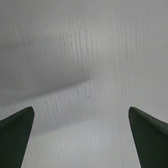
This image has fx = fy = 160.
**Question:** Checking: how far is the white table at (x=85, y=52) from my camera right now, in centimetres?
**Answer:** Roughly 17.3 cm from the viewpoint.

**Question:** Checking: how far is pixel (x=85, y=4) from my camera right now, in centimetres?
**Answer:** Roughly 15.8 cm from the viewpoint.

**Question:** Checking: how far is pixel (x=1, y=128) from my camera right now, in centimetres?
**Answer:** Roughly 9.1 cm from the viewpoint.

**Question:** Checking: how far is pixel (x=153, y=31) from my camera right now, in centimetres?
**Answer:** Roughly 19.4 cm from the viewpoint.

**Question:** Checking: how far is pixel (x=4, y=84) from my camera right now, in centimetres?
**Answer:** Roughly 15.3 cm from the viewpoint.

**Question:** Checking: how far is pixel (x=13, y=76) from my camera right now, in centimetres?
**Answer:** Roughly 15.4 cm from the viewpoint.

